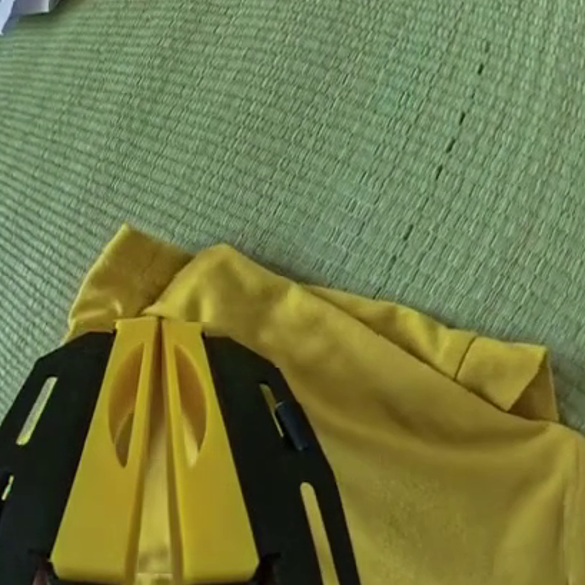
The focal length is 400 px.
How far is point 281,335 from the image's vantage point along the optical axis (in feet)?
0.601

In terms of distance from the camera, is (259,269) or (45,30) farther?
(45,30)

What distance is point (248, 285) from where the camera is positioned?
19.0cm

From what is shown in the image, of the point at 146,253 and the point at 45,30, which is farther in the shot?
the point at 45,30

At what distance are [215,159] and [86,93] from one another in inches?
5.28

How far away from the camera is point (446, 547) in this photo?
0.148 m

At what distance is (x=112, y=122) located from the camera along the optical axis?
0.246 metres

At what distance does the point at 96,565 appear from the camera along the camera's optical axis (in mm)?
49

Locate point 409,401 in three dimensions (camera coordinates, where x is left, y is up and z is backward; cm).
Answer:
(-5.0, -4.2, -16.4)

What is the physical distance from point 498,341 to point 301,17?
0.200 meters

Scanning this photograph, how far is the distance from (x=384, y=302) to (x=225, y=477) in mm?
124

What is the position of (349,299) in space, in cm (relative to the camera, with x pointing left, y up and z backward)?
(-2.6, -0.3, -18.5)

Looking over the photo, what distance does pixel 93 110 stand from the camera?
25.3cm

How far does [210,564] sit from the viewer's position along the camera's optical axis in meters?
0.056

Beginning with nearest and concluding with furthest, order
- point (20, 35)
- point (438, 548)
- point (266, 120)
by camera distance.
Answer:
1. point (438, 548)
2. point (266, 120)
3. point (20, 35)

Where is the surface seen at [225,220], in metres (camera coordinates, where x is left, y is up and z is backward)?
(0.035, 0.039, -0.215)

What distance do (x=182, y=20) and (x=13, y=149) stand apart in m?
0.177

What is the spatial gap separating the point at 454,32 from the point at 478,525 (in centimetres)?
23.1

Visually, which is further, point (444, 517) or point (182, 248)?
point (182, 248)

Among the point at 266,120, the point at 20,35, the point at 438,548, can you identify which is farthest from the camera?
the point at 20,35

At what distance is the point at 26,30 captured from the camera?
295mm

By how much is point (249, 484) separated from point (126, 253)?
0.157m

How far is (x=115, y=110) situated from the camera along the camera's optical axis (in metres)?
0.247
